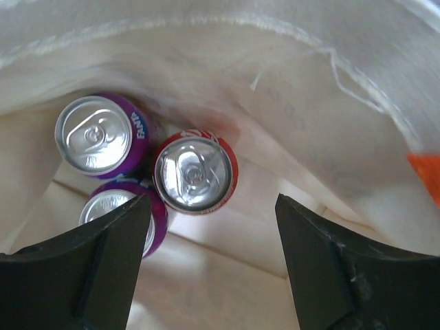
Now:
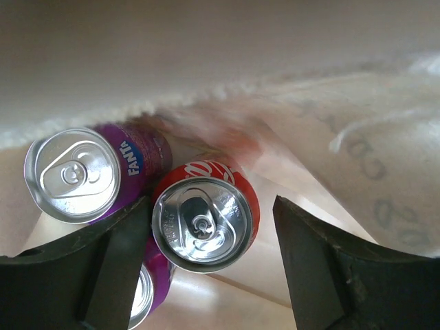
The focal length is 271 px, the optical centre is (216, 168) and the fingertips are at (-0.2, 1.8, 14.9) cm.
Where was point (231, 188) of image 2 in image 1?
[216, 146]
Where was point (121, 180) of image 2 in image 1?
[131, 141]
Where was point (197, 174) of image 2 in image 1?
[190, 136]
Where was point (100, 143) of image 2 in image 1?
[117, 112]
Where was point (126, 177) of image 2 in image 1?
[135, 139]
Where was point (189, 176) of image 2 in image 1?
[184, 137]
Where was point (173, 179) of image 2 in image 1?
[171, 140]
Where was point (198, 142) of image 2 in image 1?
[187, 124]
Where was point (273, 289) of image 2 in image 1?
[252, 257]
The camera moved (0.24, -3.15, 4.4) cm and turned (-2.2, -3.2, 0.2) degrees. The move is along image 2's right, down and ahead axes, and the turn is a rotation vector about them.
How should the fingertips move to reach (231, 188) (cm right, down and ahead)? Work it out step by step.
In image 1: (216, 146)
Lens distortion: small
With the camera's turn undone = (216, 146) rotated by (2.2, 3.2, -0.2) degrees = (231, 135)
Parallax in y = 135 - 188 = -53 px
Pixels from centre = 135 - 168 = -33 px
Depth = (focal length × move down - pixels from centre × move ahead) / parallax = (271 × (-3.15) - (-33) × 4.4) / (-53) = (-853.65 - (-145.2)) / (-53) = -708.45 / (-53) = 13.4 cm
Right of the camera = (x - centre x) × depth / focal length = (231 - 216) × 13.4 / 271 = 0.7 cm
Down from the camera = (y - centre y) × depth / focal length = (188 - 168) × 13.4 / 271 = 1.0 cm
From the fingertips = (right, down, depth) - fingertips = (0.7, 1.0, 13.4) - (-0.2, 1.8, 14.9) = (0.9, -0.8, -1.5) cm
Between the fingers? maybe
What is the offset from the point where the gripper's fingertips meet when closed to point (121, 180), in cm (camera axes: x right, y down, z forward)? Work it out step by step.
In image 1: (131, 141)
Lens distortion: small
With the camera's turn undone = (131, 141) rotated by (2.2, 3.2, -0.2) degrees = (147, 131)
Parallax in y = 131 - 180 = -49 px
Pixels from centre = 131 - 168 = -37 px
Depth = (focal length × move down - pixels from centre × move ahead) / parallax = (271 × (-3.15) - (-37) × 4.4) / (-49) = (-853.65 - (-162.8)) / (-49) = -690.85 / (-49) = 14.1 cm
Right of the camera = (x - centre x) × depth / focal length = (121 - 216) × 14.1 / 271 = -4.9 cm
Down from the camera = (y - centre y) × depth / focal length = (180 - 168) × 14.1 / 271 = 0.6 cm
From the fingertips = (right, down, depth) - fingertips = (-4.9, 0.6, 14.1) - (-0.2, 1.8, 14.9) = (-4.7, -1.2, -0.8) cm
Between the fingers? maybe
